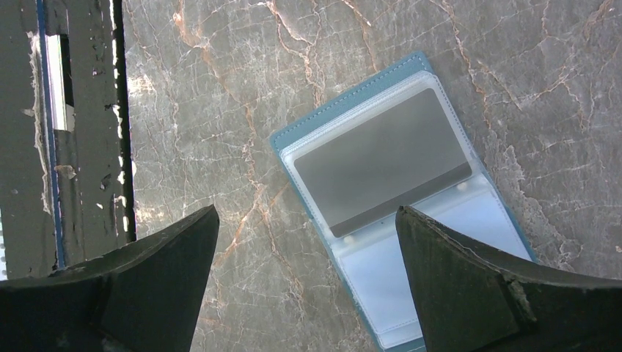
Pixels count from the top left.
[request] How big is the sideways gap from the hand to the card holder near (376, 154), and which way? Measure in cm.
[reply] Right by 3.9 cm
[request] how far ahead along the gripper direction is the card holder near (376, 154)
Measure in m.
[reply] 0.039 m
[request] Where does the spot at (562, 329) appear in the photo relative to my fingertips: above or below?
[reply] Below
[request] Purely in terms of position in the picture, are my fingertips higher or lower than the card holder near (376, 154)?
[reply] Lower
